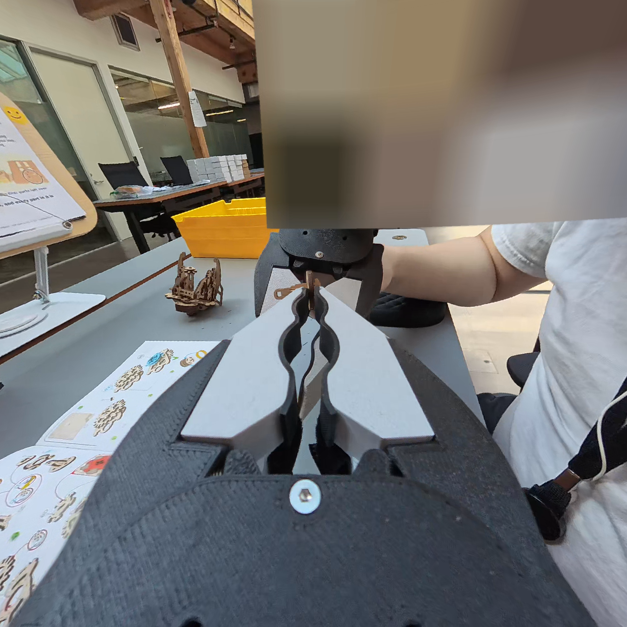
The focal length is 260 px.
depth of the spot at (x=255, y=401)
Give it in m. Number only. 0.073
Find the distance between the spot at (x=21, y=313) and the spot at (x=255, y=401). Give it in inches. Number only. 24.8
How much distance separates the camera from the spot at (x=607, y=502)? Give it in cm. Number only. 16.5
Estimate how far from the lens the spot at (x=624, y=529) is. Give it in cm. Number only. 15.6
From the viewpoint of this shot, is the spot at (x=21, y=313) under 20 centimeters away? no
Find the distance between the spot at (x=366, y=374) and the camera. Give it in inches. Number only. 3.2
